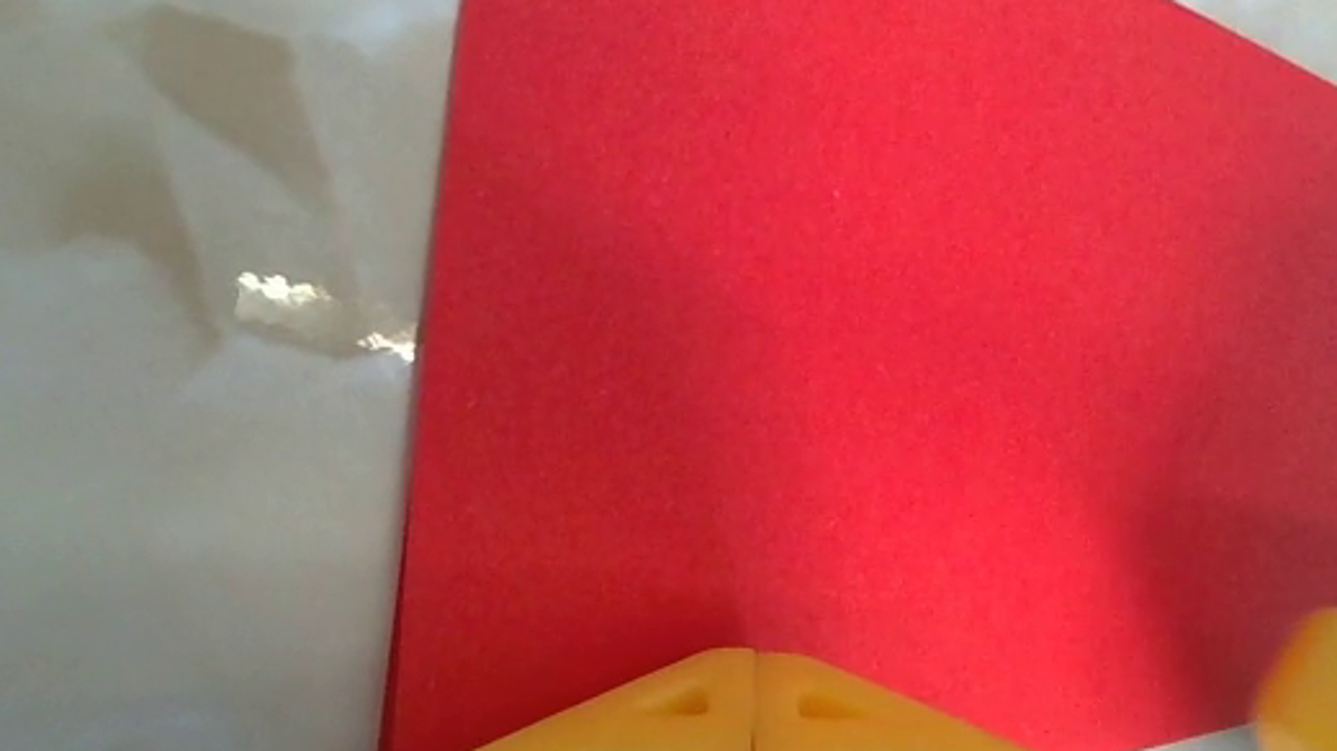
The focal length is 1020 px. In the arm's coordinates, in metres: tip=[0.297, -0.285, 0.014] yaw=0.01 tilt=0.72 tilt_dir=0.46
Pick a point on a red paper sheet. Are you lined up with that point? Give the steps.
Red paper sheet: pixel (926, 315)
Where the gripper would land, going straight down: (735, 691)
Gap right in the image ≈ 0.024 m
Gap up in the image ≈ 0.035 m
Image right, in the arm's axes = (cos(yaw), sin(yaw)) = (cos(0.01), sin(0.01)) = (1.000, 0.010)
Image up, in the arm's axes = (-sin(yaw), cos(yaw)) = (-0.010, 1.000)
Move = gap right · image right + gap up · image up = 0.024 · (1.000, 0.010) + 0.035 · (-0.010, 1.000) = (0.024, 0.035) m
Target = tip + move = (0.297, -0.285) + (0.024, 0.035) = (0.321, -0.250) m
Distance to move = √(0.024² + 0.035²) = 0.042 m
Lined up (within 0.02 m)? 0.042 ≥ 0.02, so no
